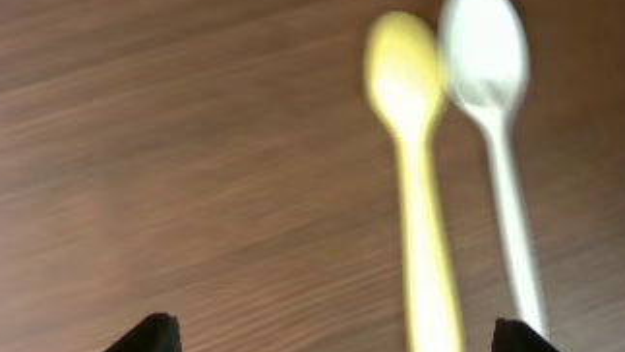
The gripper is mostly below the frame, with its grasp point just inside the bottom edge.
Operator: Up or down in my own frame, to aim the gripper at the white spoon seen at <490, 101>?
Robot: down
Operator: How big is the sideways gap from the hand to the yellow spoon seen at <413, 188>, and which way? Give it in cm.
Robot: 3.3 cm to the right
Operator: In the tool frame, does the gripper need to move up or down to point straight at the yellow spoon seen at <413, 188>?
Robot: down
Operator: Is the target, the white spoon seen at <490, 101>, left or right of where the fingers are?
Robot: right
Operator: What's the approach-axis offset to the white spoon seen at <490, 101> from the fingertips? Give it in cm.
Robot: 18.5 cm
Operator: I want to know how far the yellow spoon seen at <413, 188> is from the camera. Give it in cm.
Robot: 27.8 cm
